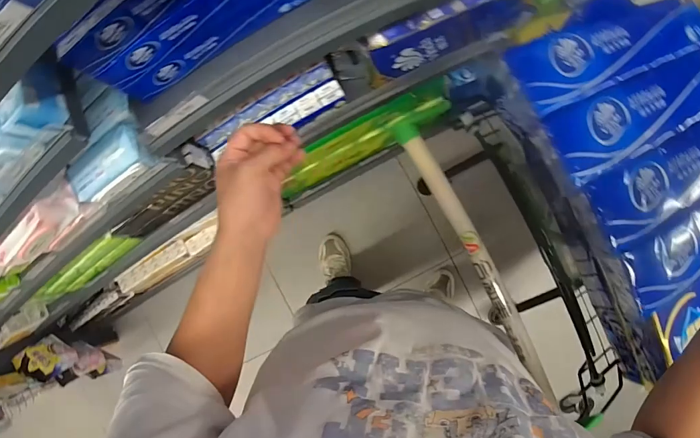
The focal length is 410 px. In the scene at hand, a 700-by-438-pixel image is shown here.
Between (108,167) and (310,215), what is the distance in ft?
3.011

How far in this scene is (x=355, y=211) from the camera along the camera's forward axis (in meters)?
1.462

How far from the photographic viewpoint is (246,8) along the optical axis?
0.514m

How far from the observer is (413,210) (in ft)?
4.679

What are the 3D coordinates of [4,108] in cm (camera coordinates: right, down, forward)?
(-40.2, -15.1, 34.9)

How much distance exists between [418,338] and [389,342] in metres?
0.031

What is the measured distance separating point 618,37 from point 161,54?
22.22 inches

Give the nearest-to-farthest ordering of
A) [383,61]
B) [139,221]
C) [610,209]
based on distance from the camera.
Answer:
[610,209]
[383,61]
[139,221]

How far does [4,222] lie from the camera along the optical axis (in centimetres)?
48.4

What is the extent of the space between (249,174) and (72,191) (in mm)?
460

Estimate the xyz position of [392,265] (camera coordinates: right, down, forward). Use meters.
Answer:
(0.150, 0.162, 1.452)

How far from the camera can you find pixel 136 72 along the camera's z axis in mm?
500

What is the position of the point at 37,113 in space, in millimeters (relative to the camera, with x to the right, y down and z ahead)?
(-356, -138, 365)

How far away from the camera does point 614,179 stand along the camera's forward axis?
0.343 m

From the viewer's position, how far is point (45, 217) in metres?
0.538

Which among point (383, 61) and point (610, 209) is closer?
point (610, 209)

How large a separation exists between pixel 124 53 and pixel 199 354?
1.302 ft

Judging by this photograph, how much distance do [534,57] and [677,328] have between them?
0.350 m

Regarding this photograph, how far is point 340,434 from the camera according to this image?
0.229 m

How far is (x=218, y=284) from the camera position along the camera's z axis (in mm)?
355

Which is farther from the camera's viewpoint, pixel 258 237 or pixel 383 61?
pixel 383 61

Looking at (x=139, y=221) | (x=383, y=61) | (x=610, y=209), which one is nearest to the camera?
(x=610, y=209)
